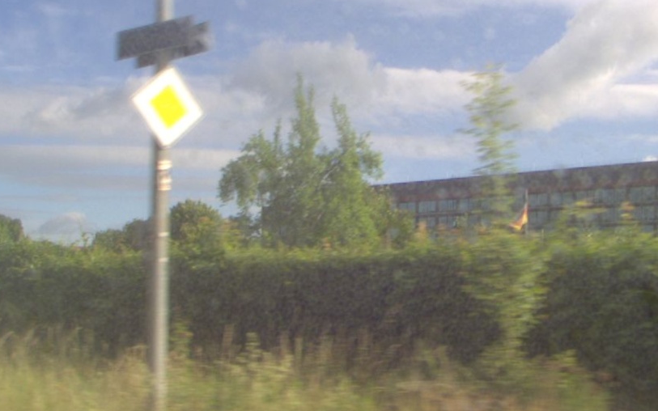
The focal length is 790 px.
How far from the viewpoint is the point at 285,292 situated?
37.7ft

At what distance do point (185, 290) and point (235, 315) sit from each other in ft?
3.28

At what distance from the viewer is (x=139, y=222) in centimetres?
4255

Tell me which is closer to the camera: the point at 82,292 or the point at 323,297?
the point at 323,297

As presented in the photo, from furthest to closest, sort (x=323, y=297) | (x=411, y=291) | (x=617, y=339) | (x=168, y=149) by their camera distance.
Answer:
1. (x=323, y=297)
2. (x=411, y=291)
3. (x=617, y=339)
4. (x=168, y=149)

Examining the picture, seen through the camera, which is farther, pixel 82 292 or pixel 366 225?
pixel 366 225

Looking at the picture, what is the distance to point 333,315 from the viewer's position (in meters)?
11.1

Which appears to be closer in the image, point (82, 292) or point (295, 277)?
point (295, 277)

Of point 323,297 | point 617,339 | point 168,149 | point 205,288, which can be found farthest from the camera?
point 205,288

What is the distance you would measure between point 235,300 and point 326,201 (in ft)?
20.2

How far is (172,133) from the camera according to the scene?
18.7 ft

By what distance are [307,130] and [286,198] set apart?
1.59 meters

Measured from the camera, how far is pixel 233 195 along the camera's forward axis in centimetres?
1727

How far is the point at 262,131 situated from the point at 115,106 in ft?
39.6

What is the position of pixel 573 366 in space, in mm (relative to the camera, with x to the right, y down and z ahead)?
(2299, 1453, 7376)

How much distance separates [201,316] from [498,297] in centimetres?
631

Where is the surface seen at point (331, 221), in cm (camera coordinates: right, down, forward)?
(4, 35, 1746)

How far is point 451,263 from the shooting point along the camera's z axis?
10426mm

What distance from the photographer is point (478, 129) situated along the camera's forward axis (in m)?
7.39

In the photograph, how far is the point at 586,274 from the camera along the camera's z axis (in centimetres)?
931

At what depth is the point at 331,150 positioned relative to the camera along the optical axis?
1813 cm

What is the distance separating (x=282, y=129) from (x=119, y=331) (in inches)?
261

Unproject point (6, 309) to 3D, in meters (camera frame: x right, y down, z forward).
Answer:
(-6.03, 1.86, 14.68)
